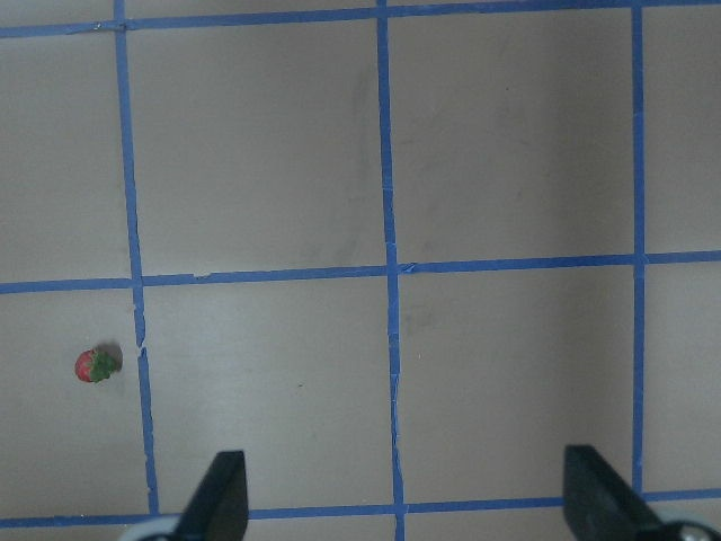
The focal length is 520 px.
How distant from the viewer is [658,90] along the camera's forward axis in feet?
1.592

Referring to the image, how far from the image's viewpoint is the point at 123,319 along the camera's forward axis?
1.649 feet

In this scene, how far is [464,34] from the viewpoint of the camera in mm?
480

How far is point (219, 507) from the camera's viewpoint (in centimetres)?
11.9

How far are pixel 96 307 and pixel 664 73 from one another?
578mm

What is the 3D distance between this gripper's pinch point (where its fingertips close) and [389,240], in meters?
0.349

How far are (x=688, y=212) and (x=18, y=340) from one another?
655 mm

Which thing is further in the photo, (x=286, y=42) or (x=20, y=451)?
(x=20, y=451)

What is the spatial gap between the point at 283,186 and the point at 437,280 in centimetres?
17.1

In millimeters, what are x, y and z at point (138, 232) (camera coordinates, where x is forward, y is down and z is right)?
(496, -37, -212)

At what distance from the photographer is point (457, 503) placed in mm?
523

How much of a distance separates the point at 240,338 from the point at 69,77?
0.950ft

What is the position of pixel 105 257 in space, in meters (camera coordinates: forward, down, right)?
(0.497, -0.014, -0.244)

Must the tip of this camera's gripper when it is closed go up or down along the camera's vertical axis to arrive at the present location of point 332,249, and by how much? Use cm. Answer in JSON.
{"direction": "up", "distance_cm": 7.9}

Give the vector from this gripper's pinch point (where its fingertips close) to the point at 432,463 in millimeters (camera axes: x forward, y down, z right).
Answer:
(358, 132, 57)

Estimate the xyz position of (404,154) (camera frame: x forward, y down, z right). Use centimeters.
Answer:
(49.0, -11.0, 4.0)

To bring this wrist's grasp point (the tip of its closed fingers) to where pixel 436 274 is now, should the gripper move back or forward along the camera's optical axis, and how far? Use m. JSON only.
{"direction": "forward", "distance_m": 0.341}

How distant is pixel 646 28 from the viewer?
48.0cm

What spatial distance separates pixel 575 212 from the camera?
1.627ft

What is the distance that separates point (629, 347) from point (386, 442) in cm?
25.4

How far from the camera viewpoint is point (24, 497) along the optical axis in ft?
1.702

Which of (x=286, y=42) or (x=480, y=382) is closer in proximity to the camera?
(x=286, y=42)

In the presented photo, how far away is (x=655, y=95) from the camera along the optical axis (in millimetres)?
485

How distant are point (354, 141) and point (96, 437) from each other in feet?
1.256
